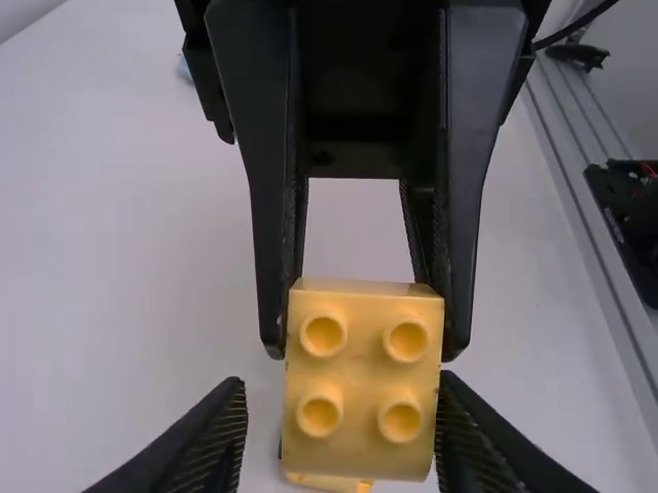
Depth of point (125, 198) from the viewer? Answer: That's 34.1 cm.
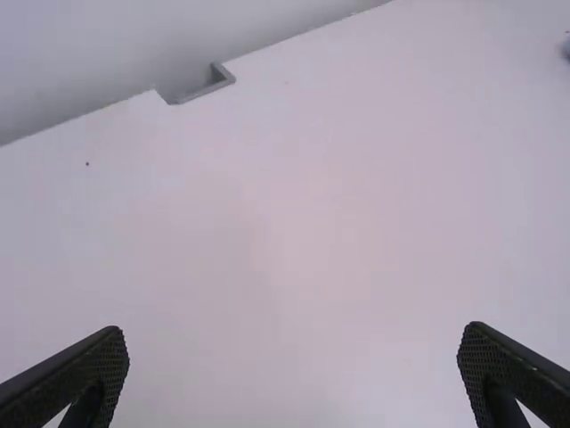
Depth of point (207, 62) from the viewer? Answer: That's 34.2 cm.
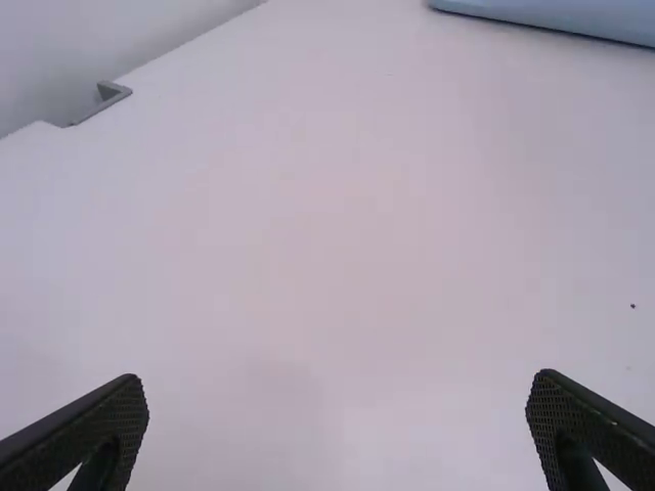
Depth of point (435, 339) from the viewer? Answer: That's 18.1 cm.
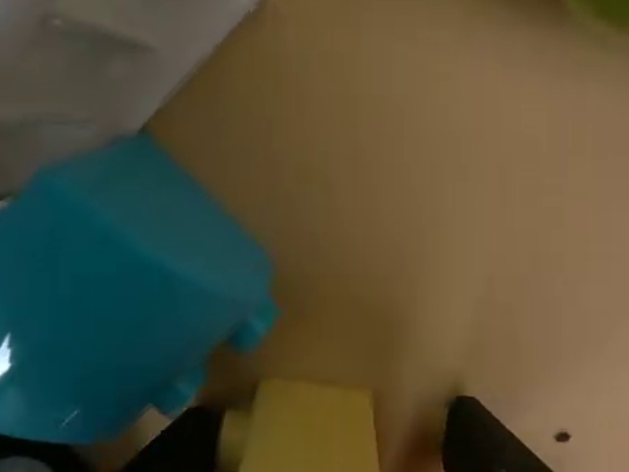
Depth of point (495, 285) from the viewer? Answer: That's 8.9 cm.
